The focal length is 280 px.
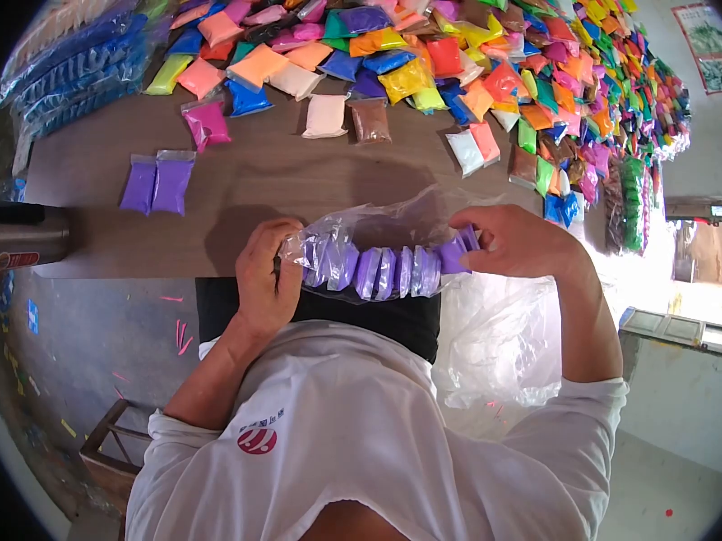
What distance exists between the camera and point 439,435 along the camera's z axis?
22.4 centimetres

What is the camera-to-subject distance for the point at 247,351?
0.283 meters

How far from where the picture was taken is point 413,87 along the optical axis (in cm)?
30.7

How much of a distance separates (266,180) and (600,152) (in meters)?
0.685

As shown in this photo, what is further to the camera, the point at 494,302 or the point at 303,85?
the point at 494,302

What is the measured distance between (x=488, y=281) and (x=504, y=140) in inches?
10.04

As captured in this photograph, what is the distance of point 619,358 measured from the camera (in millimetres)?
200

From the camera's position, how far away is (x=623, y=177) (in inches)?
18.09

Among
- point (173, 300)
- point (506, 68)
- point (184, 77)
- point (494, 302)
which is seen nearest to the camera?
point (184, 77)

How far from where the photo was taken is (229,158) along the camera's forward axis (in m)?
0.286

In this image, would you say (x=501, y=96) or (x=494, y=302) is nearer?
(x=501, y=96)

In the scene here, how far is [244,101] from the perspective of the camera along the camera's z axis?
0.853 feet

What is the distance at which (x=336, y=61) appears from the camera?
0.932ft

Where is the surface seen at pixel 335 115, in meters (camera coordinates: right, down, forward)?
(-0.033, -0.184, 0.293)

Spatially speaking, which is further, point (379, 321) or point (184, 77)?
point (379, 321)

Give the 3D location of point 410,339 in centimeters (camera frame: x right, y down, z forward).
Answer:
(8.0, 11.2, 43.7)

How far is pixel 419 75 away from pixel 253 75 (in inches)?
8.34

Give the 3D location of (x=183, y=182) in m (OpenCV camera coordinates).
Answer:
(-0.203, -0.098, 0.257)

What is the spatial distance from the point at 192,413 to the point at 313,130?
384 millimetres

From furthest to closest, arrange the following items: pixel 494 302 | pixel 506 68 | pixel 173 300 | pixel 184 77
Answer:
pixel 173 300 > pixel 494 302 > pixel 506 68 > pixel 184 77

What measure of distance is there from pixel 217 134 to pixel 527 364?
0.879m

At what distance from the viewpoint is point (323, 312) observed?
16.37 inches

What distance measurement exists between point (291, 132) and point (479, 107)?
27.1cm
